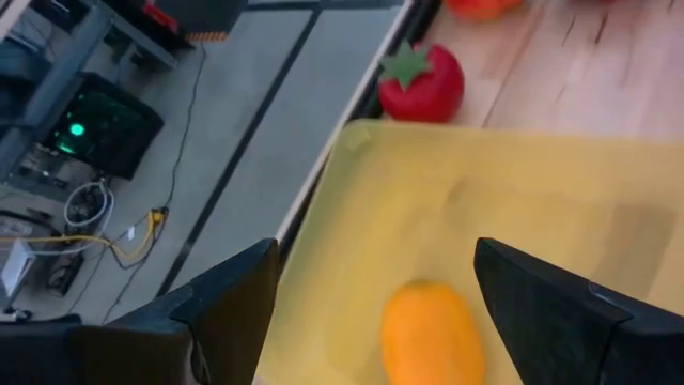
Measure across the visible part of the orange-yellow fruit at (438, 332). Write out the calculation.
Real size ≈ 5.6 cm
Edges: (381, 332), (478, 332)
Apparent size = 478 - 381 = 97 px
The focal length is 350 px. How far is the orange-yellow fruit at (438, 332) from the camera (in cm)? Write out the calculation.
Depth = focal length × real size / apparent size = 350 × 5.6 / 97 = 20.2 cm
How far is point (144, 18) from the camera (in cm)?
231.5
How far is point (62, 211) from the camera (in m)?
2.32
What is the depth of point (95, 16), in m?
2.08
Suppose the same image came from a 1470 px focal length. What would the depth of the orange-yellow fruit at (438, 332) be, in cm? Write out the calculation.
Depth = focal length × real size / apparent size = 1470 × 5.6 / 97 = 84.9 cm
